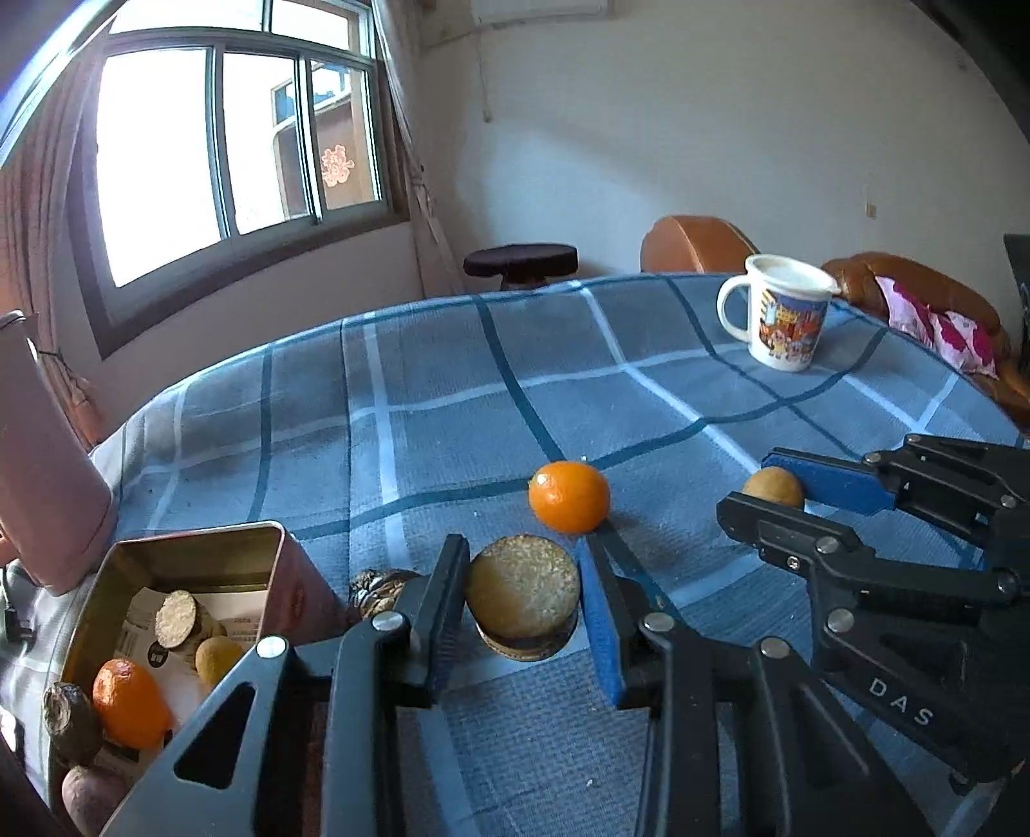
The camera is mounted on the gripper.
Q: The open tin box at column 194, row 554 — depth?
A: 15 centimeters
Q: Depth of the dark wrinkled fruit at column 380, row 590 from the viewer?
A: 14 centimeters
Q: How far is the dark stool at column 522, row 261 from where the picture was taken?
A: 183 centimeters
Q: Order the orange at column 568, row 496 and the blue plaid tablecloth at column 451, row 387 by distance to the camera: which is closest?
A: the orange
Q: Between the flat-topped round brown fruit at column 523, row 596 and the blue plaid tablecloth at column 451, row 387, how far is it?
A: 23 centimeters
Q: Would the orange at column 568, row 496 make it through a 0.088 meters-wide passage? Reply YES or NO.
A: YES
